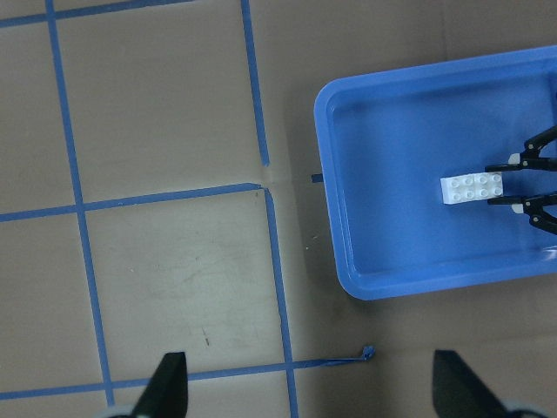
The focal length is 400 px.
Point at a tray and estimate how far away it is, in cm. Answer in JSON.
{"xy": [417, 287], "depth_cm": 48.5}
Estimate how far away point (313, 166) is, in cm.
50.7
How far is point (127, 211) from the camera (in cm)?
51.5
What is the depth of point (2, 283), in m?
0.525
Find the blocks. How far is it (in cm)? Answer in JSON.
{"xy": [469, 186], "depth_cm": 48.4}
